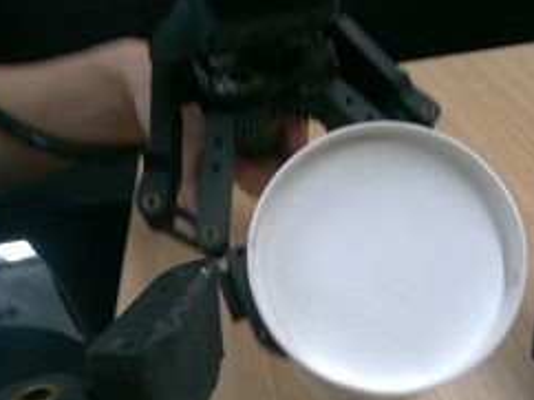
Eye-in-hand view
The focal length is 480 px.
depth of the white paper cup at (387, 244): 103 mm
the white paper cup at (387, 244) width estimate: 57 mm
